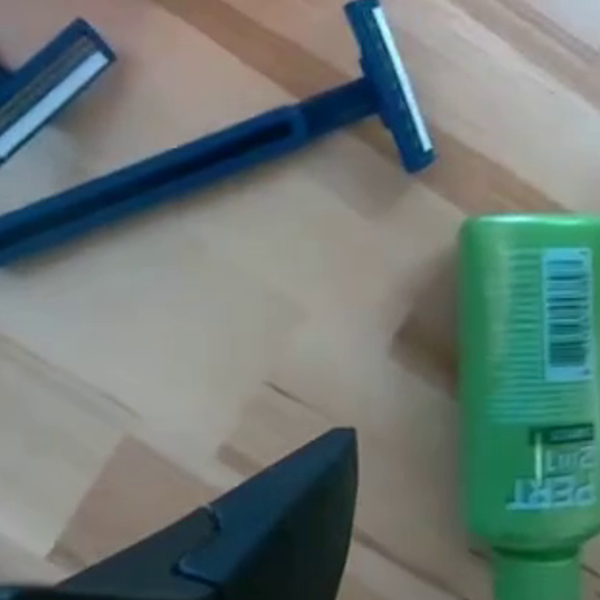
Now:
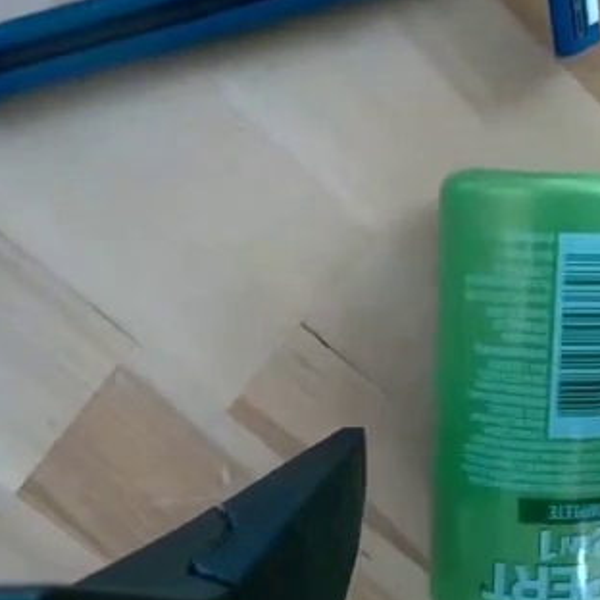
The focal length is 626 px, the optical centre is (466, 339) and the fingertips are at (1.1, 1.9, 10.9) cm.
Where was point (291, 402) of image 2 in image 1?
[263, 442]
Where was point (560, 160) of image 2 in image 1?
[426, 240]
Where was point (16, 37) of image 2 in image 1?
[38, 213]
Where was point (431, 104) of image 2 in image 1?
[334, 219]
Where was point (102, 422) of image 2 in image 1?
[115, 483]
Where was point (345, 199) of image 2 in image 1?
[285, 292]
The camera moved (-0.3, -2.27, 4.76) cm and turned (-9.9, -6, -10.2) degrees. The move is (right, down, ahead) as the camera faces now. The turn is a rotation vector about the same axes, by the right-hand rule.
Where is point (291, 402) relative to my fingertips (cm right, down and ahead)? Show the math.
Match in image 1: (263, 442)
Lens distortion: small
Corrected for the turn = (263, 442) rotated by (9.9, 6, 10.2) degrees = (330, 302)
Shift in y = 302 - 402 = -100 px
Pixels from centre = 302 - 339 = -37 px
Depth = (focal length * move down - pixels from centre * move ahead) / shift = (626 * (-2.27) - (-37) * 4.76) / (-100) = (-1421.02 - (-176.12)) / (-100) = -1244.9 / (-100) = 12.4 cm
Right of the camera = (x - centre x) * depth / focal length = (291 - 466) * 12.4 / 626 = -3.5 cm
Down from the camera = (y - centre y) * depth / focal length = (402 - 339) * 12.4 / 626 = 1.2 cm
Offset = (right, down, depth) - fingertips = (-3.5, 1.2, 12.4) - (1.1, 1.9, 10.9) = (-4.6, -0.7, 1.5) cm
Between the fingers? no
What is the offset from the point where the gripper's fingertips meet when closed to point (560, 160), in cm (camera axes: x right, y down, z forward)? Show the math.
Match in image 1: (426, 240)
Lens distortion: small
Corrected for the turn = (426, 240) rotated by (9.9, 6, 10.2) degrees = (520, 125)
Shift in x = 520 - 560 = -40 px
Pixels from centre = 520 - 466 = 54 px
Depth = (focal length * move right - pixels from centre * move ahead) / shift = (626 * (-0.3) - 54 * 4.76) / (-40) = (-187.8 - 257.04) / (-40) = -444.84 / (-40) = 11.1 cm
Right of the camera = (x - centre x) * depth / focal length = (560 - 466) * 11.1 / 626 = 1.7 cm
Down from the camera = (y - centre y) * depth / focal length = (160 - 339) * 11.1 / 626 = -3.2 cm
Offset = (right, down, depth) - fingertips = (1.7, -3.2, 11.1) - (1.1, 1.9, 10.9) = (0.6, -5.1, 0.2) cm
Between the fingers? no
